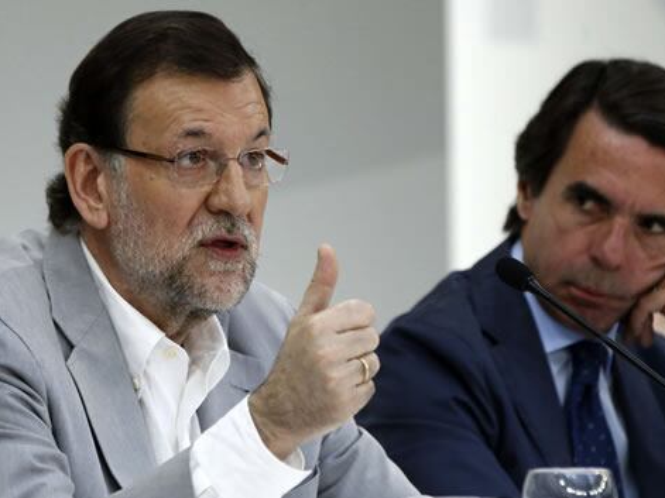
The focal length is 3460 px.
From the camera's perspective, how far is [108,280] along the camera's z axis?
4.51 m

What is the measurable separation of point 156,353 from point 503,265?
1.77ft

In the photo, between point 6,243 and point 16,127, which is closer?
point 6,243

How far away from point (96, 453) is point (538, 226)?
71.0 inches

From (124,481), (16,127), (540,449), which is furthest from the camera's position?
(16,127)

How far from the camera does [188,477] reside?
382cm

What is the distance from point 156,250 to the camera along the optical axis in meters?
4.38

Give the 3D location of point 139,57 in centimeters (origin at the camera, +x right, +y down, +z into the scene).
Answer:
(-25, -24, 442)

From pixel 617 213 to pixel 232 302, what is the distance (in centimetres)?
147

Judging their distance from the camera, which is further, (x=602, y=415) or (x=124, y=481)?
(x=602, y=415)

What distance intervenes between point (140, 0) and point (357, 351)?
3812mm

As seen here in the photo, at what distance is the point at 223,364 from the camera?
4.62m

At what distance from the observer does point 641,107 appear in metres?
5.79

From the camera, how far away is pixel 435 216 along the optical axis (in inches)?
327

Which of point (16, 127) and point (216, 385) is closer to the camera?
point (216, 385)

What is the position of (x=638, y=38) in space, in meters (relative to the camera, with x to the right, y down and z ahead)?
(0.79, -0.54, 8.92)

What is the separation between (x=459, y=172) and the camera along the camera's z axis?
27.5 ft

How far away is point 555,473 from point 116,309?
3.01ft

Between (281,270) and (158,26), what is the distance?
12.0 feet

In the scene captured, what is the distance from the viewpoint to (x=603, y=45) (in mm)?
8831

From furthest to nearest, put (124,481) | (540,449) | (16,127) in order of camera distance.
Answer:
(16,127) → (540,449) → (124,481)

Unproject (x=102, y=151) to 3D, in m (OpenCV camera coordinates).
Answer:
(-0.30, -0.13, 4.49)

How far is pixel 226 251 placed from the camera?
14.4ft
